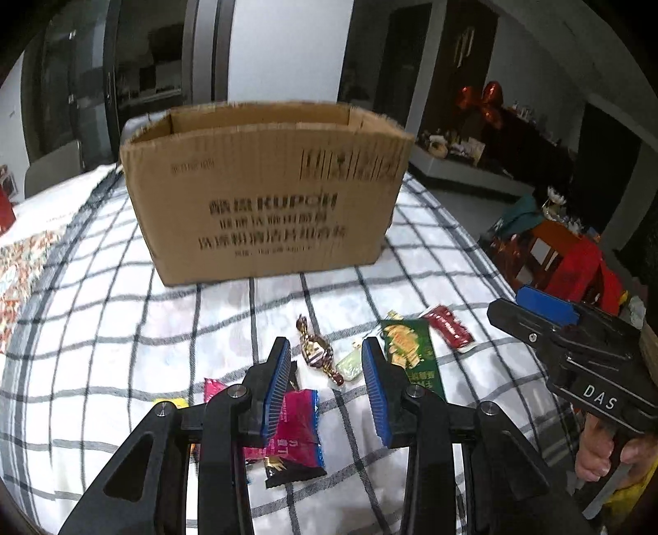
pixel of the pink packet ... column 296, row 424
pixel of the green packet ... column 407, row 350
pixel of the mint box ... No mint box in view.
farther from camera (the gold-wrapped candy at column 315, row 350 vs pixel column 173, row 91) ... Pixel column 173, row 91.
